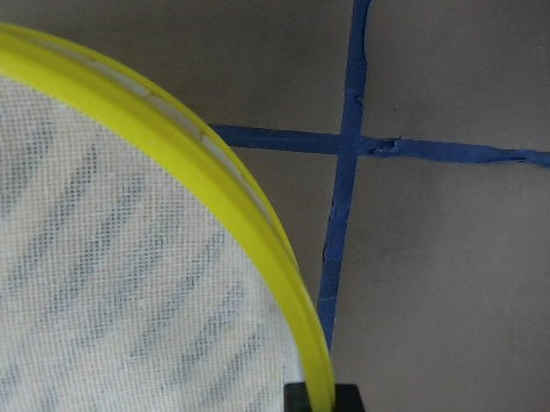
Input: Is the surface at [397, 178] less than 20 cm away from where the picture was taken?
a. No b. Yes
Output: a.
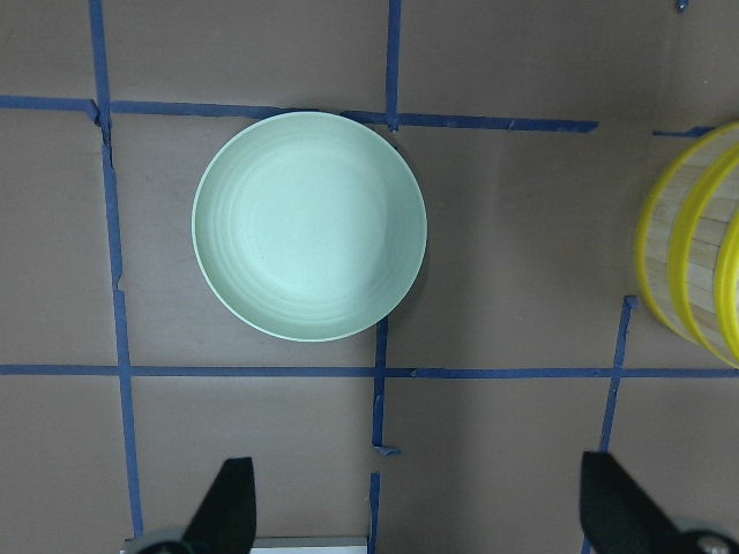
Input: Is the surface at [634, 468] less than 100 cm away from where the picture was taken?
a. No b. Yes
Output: b.
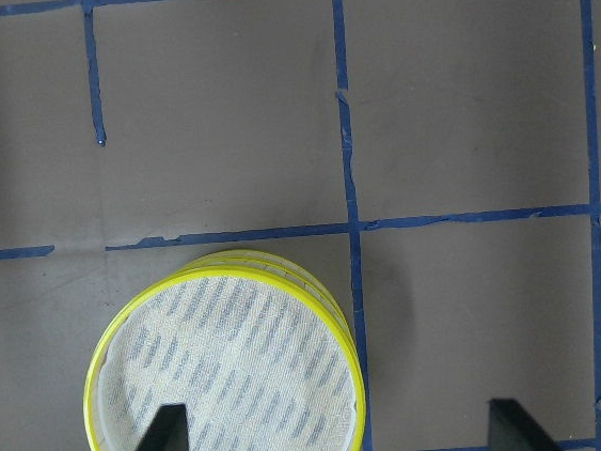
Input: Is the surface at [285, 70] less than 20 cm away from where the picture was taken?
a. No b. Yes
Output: a.
